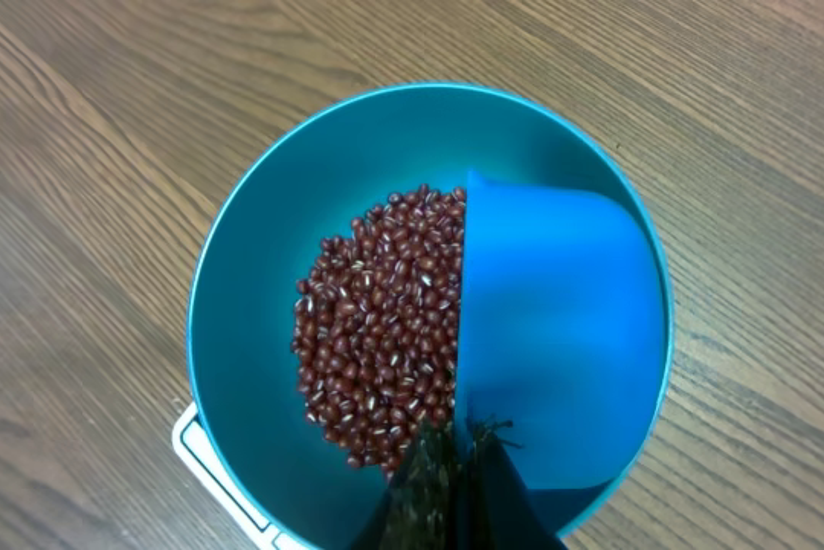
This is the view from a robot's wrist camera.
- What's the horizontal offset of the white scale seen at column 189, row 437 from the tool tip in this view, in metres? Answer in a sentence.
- Seen from the wrist camera, the white scale is offset from the fingertips by 0.147 metres left.
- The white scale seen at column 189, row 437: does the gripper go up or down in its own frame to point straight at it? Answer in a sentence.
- In the end effector's frame, pointing straight at the white scale seen at column 189, row 437 requires the gripper to move down.
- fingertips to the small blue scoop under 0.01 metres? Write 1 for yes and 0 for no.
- 0
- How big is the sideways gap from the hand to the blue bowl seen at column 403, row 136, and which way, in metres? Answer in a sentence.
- The lateral move that lines the hand up with the blue bowl is 0.028 metres left.
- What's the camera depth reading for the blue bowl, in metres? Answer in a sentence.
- From where the picture was taken, the blue bowl is about 0.206 metres away.
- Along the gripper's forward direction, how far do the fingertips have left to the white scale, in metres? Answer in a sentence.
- The white scale lies ahead of the gripper tips, along the gripper axis, by 0.125 metres.
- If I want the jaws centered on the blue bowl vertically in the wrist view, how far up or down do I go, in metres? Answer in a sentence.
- Aligning the fingers with the blue bowl, as seen in the wrist camera, takes a vertical move of 0.037 metres up.
